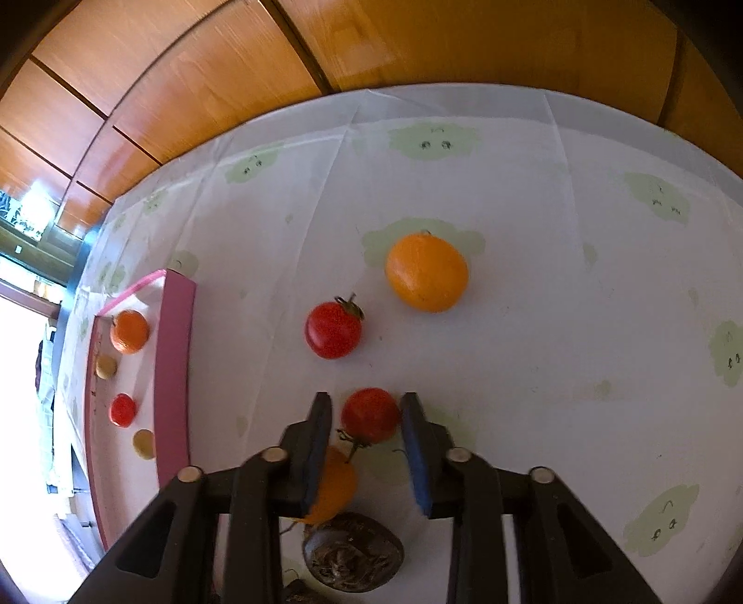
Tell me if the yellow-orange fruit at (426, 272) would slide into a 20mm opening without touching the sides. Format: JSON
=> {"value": false}
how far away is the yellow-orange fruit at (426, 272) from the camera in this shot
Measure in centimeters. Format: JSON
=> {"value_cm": 11.7}
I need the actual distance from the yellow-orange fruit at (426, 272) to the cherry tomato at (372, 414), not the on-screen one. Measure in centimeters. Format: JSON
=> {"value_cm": 6.3}
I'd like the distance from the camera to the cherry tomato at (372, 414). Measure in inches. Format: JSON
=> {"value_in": 4.5}
